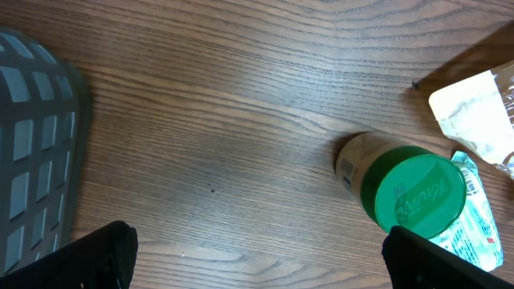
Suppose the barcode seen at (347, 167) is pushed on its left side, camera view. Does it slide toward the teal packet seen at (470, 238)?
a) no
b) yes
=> b) yes
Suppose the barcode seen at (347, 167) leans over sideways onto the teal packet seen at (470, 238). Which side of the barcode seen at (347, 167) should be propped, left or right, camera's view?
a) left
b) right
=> b) right
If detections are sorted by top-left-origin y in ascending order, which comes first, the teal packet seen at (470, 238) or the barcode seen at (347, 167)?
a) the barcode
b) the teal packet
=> a) the barcode
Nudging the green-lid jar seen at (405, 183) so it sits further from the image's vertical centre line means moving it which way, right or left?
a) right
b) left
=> a) right
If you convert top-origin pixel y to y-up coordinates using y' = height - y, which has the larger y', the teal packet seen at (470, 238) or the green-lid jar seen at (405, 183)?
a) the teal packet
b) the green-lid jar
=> b) the green-lid jar
